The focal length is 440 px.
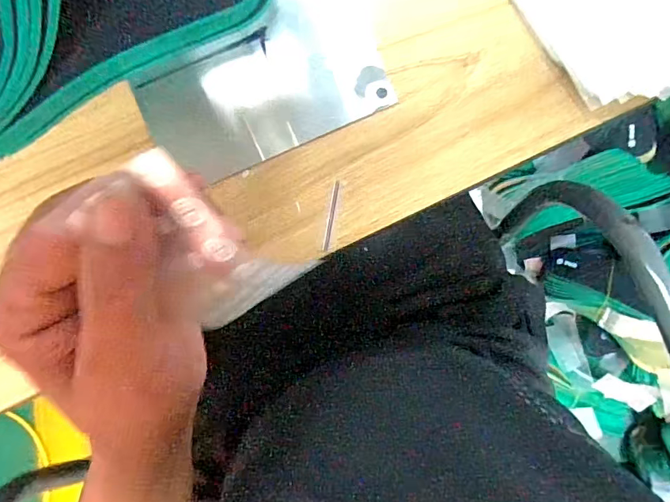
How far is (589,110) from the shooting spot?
0.883 feet

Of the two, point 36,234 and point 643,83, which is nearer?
point 36,234

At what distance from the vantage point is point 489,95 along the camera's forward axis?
27.5 centimetres

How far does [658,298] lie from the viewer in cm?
34.7

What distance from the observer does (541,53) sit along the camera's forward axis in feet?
0.903

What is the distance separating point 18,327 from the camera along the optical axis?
5.37 inches

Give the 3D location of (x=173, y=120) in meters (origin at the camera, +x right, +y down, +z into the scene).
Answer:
(-0.105, -0.085, 0.287)

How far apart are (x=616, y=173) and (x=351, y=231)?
2.268ft

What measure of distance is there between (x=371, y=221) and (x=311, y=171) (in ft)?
0.153

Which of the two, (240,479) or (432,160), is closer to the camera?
(432,160)

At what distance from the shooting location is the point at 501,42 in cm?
27.7

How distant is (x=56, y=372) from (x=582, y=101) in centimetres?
30.2

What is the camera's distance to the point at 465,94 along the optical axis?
0.274 meters

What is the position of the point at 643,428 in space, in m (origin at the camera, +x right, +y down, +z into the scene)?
(0.622, 0.356, 0.891)

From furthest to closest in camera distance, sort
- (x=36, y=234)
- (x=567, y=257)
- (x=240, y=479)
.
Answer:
(x=567, y=257), (x=240, y=479), (x=36, y=234)

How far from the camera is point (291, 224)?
262 millimetres

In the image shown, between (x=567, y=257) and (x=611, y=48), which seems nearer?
(x=611, y=48)

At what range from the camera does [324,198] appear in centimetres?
26.5

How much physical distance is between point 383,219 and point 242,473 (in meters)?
0.208

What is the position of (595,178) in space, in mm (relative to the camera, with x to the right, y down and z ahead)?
(456, -127, 772)

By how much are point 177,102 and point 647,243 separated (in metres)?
0.361

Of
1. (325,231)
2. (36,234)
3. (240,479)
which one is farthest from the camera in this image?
(240,479)

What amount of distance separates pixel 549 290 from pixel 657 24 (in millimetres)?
667
